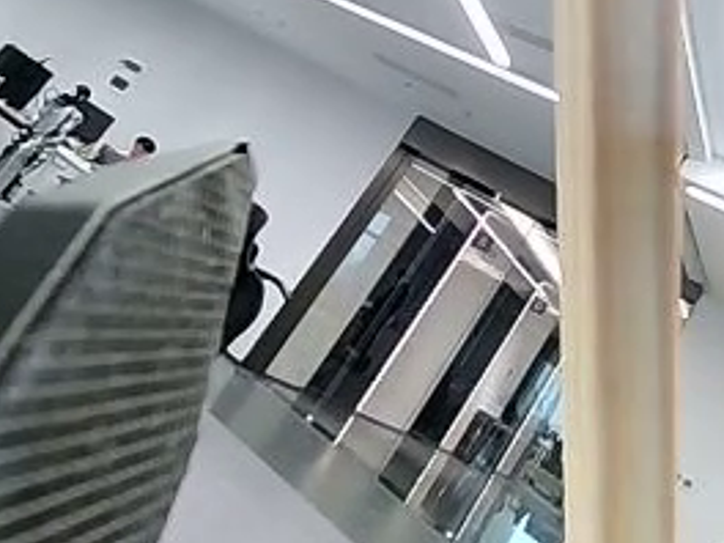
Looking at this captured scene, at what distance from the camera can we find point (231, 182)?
0.310 feet

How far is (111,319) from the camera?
0.074 meters

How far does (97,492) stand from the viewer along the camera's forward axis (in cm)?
7.5

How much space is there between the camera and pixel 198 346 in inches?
3.61

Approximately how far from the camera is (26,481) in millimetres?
67

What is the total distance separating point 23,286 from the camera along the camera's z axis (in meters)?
0.068

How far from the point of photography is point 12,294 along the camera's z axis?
0.222 feet

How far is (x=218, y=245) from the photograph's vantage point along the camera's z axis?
9.4 centimetres

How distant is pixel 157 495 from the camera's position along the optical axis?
8.5 cm
